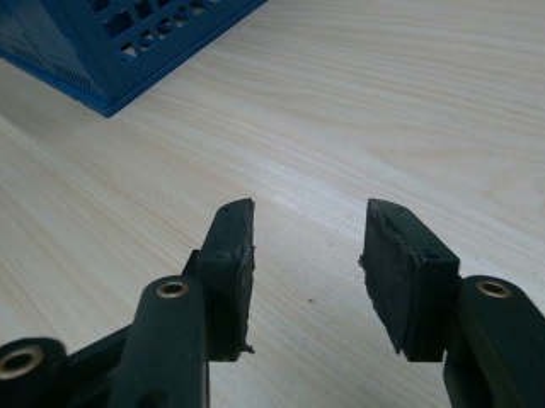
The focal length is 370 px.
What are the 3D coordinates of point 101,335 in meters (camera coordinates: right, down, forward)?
(-0.075, 0.058, 0.162)

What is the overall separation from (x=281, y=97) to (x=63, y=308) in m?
0.17

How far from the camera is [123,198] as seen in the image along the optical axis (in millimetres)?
212

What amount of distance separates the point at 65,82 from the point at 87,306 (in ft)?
0.69

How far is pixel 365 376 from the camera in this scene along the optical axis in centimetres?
13.2

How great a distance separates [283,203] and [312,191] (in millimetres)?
16

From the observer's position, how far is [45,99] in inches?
11.84

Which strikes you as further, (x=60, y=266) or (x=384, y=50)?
(x=384, y=50)

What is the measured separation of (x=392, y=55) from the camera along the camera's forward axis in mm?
245

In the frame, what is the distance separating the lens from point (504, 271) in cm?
14.4

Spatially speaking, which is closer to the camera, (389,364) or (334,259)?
(389,364)

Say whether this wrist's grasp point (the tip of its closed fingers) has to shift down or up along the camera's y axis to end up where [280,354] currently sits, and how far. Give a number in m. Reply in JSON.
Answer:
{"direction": "down", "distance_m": 0.052}

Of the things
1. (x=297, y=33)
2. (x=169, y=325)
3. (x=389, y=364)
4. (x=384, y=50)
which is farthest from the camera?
(x=297, y=33)

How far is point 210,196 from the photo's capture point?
7.86 inches

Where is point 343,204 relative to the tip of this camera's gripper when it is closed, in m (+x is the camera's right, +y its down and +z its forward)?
(0.024, -0.006, 0.067)

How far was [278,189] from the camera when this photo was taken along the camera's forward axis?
0.633 ft

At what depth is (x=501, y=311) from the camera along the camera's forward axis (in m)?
0.06

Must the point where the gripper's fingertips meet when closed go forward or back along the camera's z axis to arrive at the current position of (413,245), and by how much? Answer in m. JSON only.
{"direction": "back", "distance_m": 0.039}

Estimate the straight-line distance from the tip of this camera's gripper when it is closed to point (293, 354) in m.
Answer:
0.06

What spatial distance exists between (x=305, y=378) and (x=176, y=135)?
0.544ft

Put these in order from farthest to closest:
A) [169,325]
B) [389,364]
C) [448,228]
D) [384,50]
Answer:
1. [384,50]
2. [448,228]
3. [389,364]
4. [169,325]

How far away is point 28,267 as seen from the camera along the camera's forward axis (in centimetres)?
19.4

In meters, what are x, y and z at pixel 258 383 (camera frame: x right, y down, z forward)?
(-0.005, 0.067, 0.138)

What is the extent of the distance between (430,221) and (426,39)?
0.15 m

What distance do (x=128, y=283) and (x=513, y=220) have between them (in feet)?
0.58

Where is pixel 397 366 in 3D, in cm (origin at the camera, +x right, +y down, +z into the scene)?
(4.5, 5.8, 13.2)

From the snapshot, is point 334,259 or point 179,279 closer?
point 179,279
